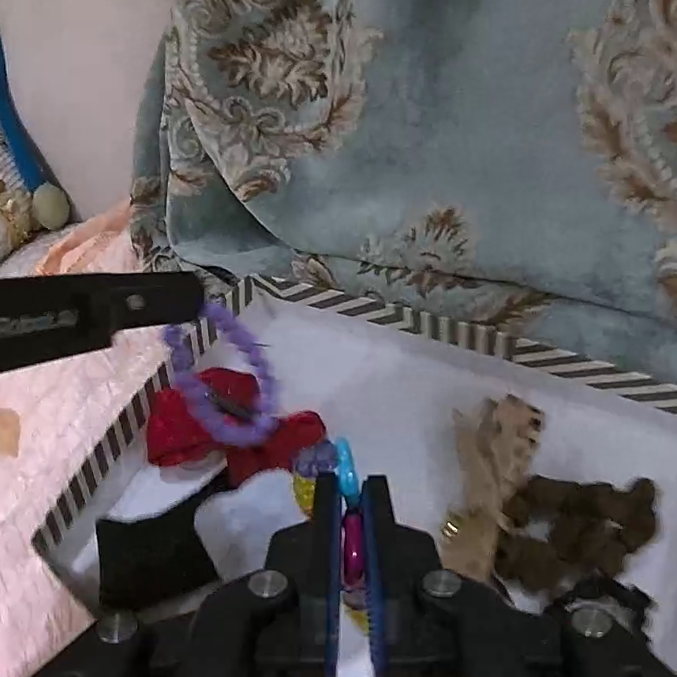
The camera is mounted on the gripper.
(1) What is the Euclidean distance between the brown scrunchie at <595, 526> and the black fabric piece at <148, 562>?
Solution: Around 20.8 cm, point to point.
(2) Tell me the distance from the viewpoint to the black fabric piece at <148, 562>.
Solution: That's 21.0 cm.
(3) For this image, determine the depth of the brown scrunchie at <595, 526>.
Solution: 17.8 cm, roughly.
